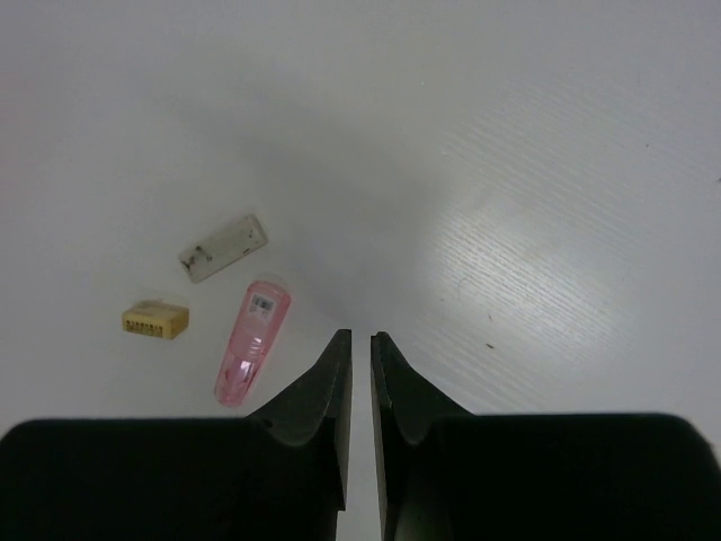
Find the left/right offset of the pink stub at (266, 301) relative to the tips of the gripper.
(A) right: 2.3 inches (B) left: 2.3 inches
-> (B)
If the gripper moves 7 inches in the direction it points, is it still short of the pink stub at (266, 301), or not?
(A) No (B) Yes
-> (A)
